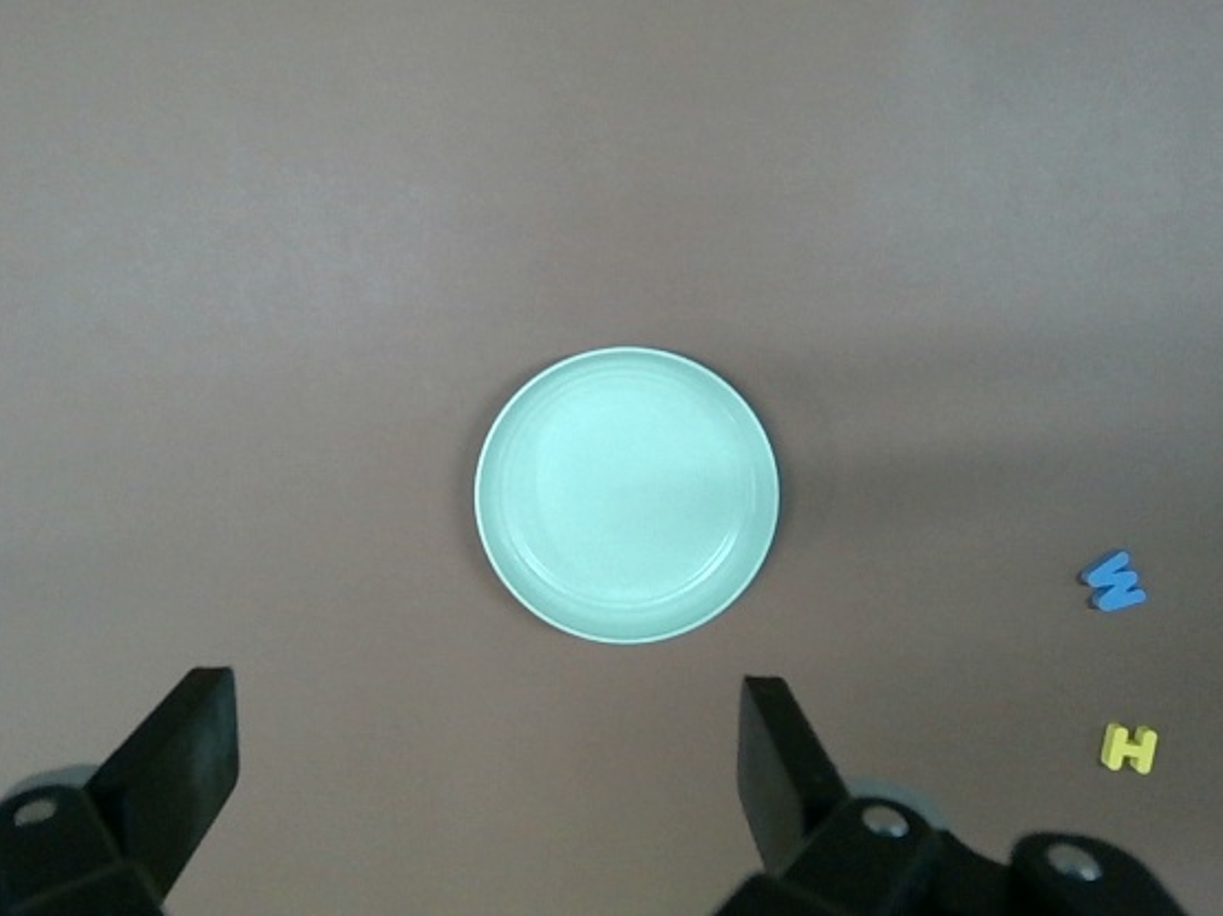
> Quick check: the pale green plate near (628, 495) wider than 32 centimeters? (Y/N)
N
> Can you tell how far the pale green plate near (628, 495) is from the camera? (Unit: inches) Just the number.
23.0
